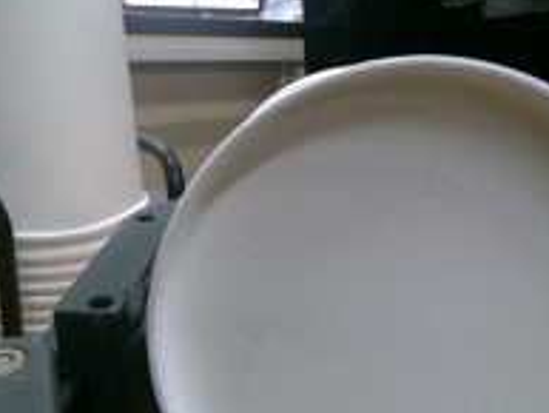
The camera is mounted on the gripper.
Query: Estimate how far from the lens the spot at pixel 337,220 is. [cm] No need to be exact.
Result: 8
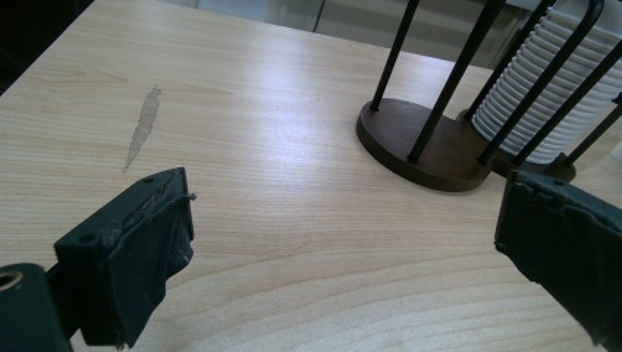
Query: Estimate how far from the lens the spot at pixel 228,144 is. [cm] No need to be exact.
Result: 20
